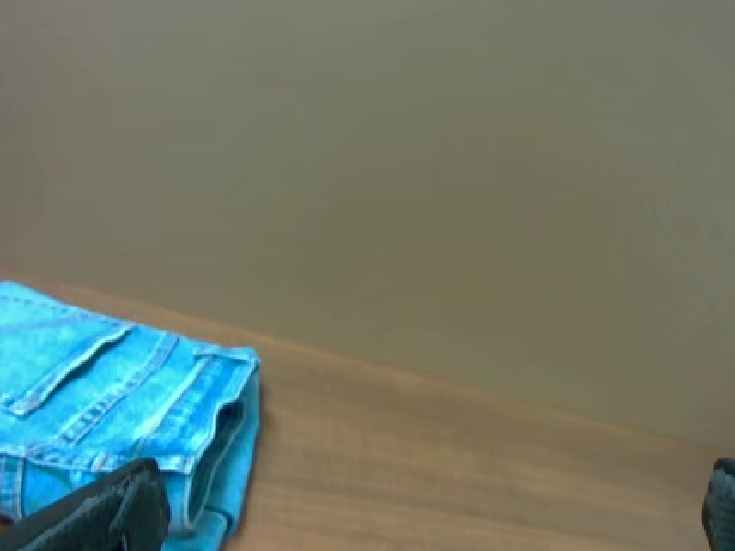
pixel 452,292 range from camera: 61.8 centimeters.
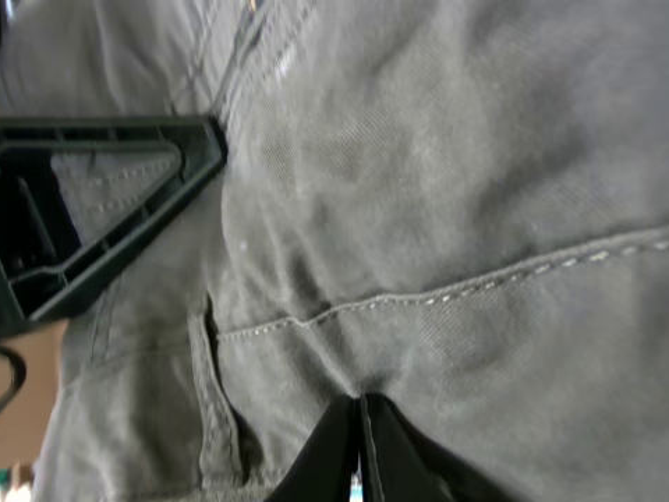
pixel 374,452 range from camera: 6.7 centimeters.
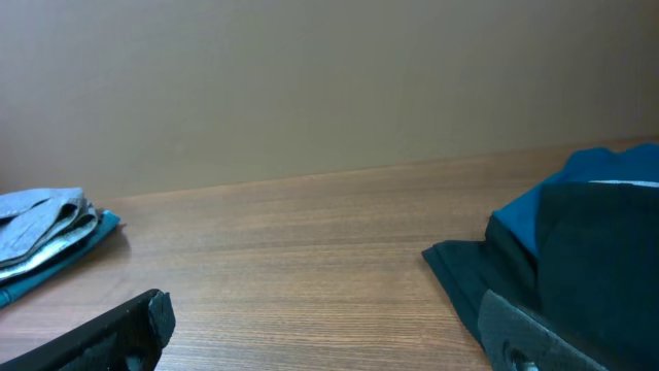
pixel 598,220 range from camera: 32.0 centimeters.
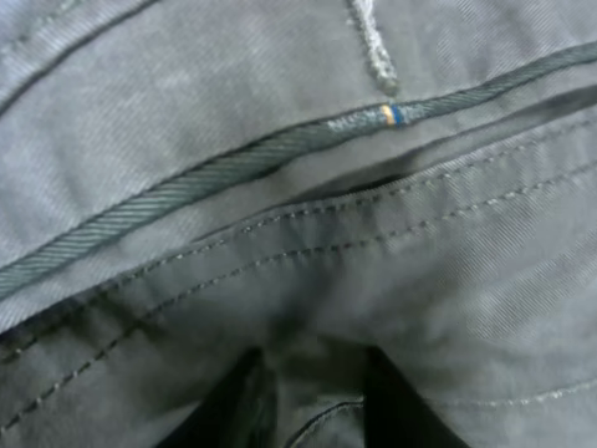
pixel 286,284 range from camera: 8.6 centimeters.
